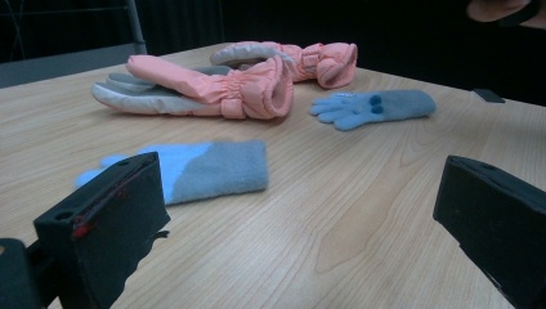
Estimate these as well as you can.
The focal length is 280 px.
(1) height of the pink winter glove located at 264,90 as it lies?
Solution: 54 mm
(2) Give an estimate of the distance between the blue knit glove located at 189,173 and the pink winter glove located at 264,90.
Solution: 105 mm
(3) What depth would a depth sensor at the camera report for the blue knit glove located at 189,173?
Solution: 197 mm
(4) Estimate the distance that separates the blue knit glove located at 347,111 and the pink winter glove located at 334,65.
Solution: 87 mm
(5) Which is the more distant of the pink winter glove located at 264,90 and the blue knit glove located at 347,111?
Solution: The blue knit glove
